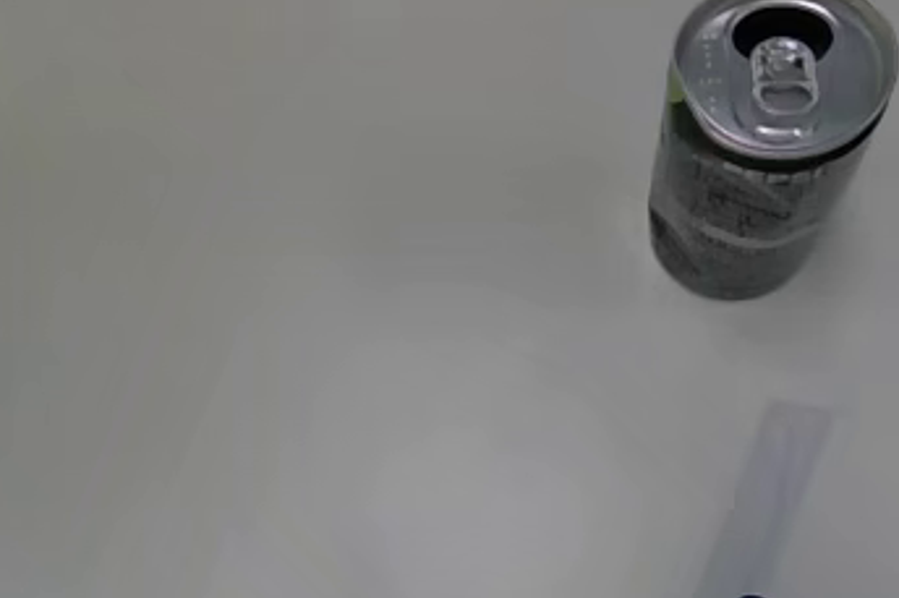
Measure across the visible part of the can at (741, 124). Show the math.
Actual size ≈ 5.2 cm
Edge pixels: (666, 87), (848, 178)
Size in pixels = √((848 − 666)² + (178 − 87)²) = 203 px
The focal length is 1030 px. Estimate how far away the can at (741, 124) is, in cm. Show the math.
Depth = focal length × actual size / size in pixels = 1030 × 5.2 / 203 = 26.4 cm
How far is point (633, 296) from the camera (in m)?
0.346
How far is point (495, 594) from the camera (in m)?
0.326
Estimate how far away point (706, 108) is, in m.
0.253
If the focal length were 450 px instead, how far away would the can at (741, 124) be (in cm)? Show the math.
Depth = focal length × actual size / size in pixels = 450 × 5.2 / 203 = 11.5 cm
